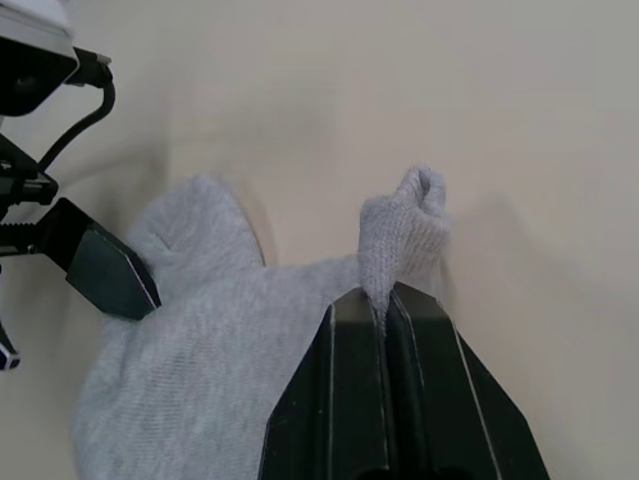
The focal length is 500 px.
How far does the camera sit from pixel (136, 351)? Around 0.160 meters
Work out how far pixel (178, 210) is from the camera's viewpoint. Around 0.217 meters
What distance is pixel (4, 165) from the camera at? Around 0.211 meters
